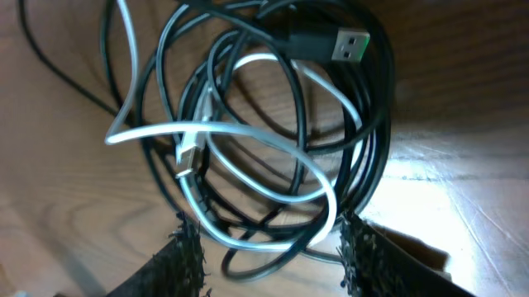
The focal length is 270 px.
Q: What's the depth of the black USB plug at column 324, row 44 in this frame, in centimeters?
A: I'd estimate 10 cm.
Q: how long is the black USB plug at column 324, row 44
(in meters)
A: It measures roughly 0.03 m.
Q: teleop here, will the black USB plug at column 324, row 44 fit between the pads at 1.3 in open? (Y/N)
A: Y.
